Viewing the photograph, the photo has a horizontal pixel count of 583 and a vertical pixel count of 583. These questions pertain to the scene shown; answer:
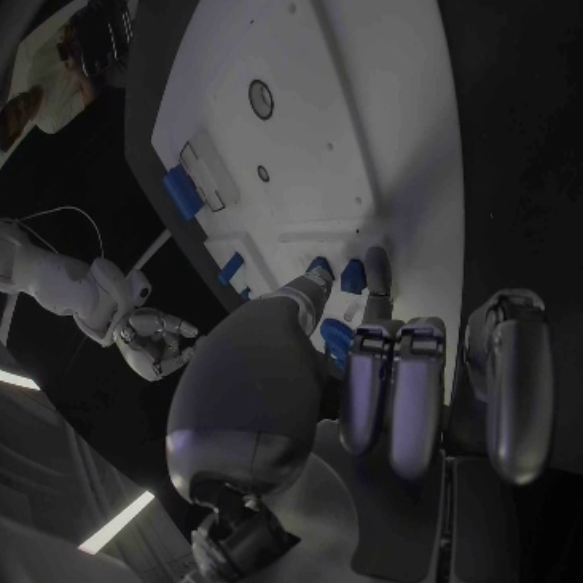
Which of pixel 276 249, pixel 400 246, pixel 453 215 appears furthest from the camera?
pixel 276 249

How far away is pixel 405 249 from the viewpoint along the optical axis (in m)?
0.13

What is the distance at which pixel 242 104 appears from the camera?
5.21 inches

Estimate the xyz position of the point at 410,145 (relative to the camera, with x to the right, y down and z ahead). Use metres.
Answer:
(0.058, -0.061, 0.089)

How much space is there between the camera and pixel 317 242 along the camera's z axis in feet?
0.58

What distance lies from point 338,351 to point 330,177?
0.18 metres

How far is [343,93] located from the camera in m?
0.09

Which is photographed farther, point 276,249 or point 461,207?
point 276,249

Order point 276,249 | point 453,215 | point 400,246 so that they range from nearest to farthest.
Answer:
1. point 453,215
2. point 400,246
3. point 276,249

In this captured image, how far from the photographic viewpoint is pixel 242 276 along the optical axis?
0.34m

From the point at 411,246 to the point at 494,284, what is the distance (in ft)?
0.20

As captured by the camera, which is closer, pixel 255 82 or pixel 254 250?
pixel 255 82

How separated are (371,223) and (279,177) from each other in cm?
7.5

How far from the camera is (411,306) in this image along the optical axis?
15.9cm

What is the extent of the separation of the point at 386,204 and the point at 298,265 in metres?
0.11

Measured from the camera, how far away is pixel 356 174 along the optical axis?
0.11m

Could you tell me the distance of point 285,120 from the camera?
12.0 centimetres

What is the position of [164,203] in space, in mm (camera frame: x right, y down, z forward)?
(-312, -169, 468)

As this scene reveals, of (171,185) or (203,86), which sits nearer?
(203,86)

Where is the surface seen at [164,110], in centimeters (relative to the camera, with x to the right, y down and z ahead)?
(-16.7, -18.0, 21.6)

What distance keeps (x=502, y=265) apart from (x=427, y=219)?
5.4 centimetres

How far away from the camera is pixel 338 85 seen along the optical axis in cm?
8.7

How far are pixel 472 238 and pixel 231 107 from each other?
181 mm
